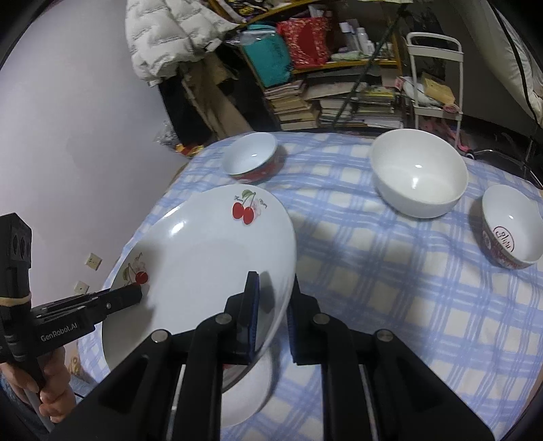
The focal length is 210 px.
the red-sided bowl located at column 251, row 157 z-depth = 40cm.
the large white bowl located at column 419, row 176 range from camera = 24cm.
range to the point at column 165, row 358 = 5cm.
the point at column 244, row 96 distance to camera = 100cm.
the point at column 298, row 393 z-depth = 17cm.
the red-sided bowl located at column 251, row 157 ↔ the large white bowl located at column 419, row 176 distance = 31cm.
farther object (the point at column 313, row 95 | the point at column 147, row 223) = The point at column 313, row 95.
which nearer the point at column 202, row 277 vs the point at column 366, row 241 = The point at column 202, row 277.
